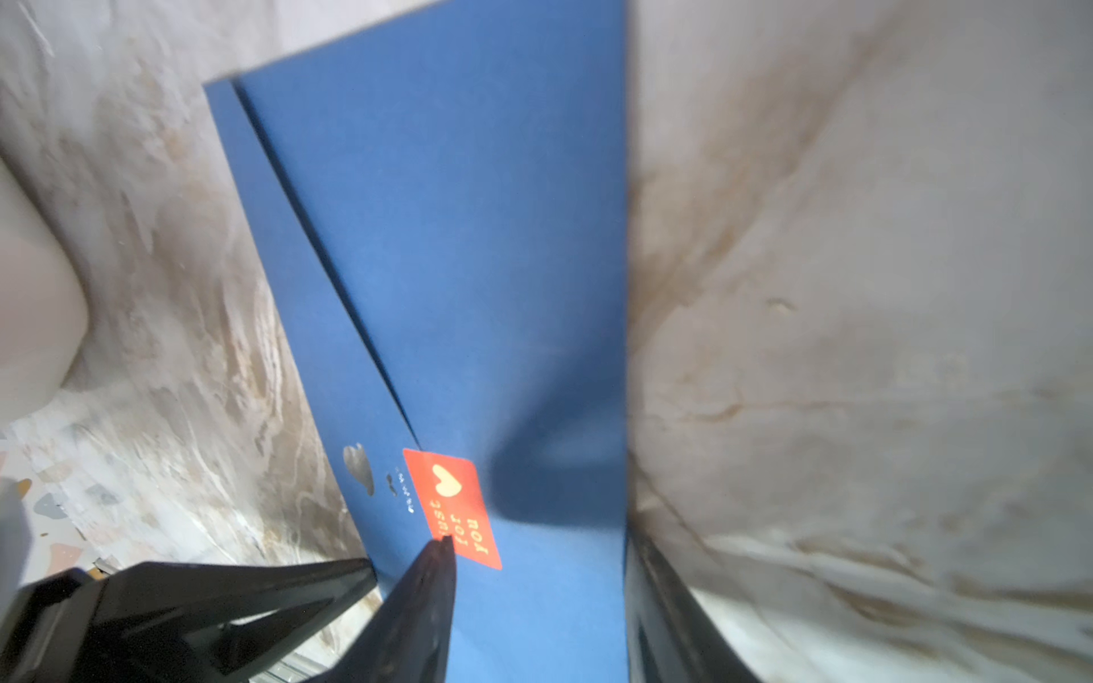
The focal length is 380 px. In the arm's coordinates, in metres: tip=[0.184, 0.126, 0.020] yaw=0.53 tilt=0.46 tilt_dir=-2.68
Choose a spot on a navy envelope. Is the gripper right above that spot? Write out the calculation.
Navy envelope: at (427, 148)
Spot straight below the gripper: (552, 534)
Error right in the picture ≈ -0.028 m
Error up in the picture ≈ 0.086 m
Picture right, in the arm's axes = (cos(yaw), sin(yaw)) = (cos(0.53), sin(0.53)) = (0.863, 0.506)
Picture up, in the arm's axes = (-sin(yaw), cos(yaw)) = (-0.506, 0.863)
Move = error right * picture right + error up * picture up = -0.028 * (0.863, 0.506) + 0.086 * (-0.506, 0.863) = (-0.068, 0.060) m
New position = tip + move = (0.184, 0.126) + (-0.068, 0.060) = (0.116, 0.186) m
Length of the move = sqrt((-0.068)^2 + 0.060^2) = 0.091 m
Lined up (within 0.02 m)? 0.091 >= 0.02, so no
